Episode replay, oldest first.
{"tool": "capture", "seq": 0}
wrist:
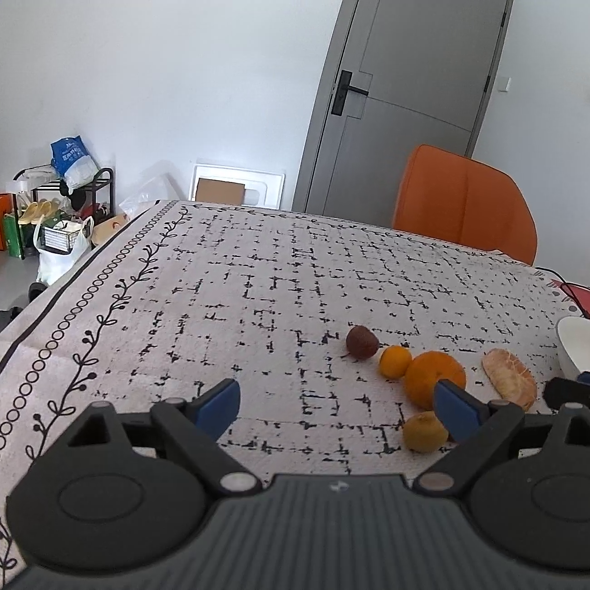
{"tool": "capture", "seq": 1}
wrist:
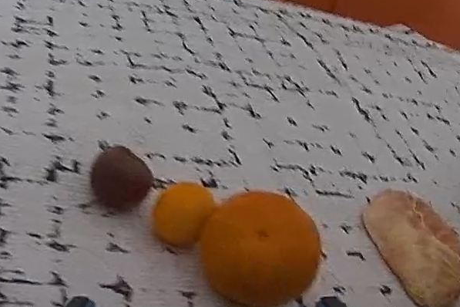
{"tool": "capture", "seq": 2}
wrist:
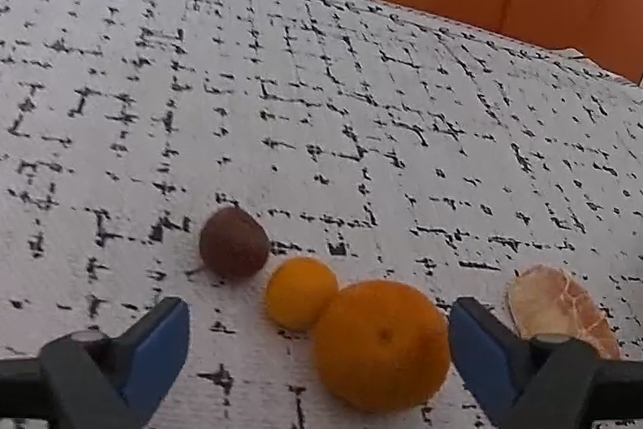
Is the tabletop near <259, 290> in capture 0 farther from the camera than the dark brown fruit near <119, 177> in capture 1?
Yes.
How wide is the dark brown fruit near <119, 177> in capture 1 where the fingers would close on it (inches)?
1.0
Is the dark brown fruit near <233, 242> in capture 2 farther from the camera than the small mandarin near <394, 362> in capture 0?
No.
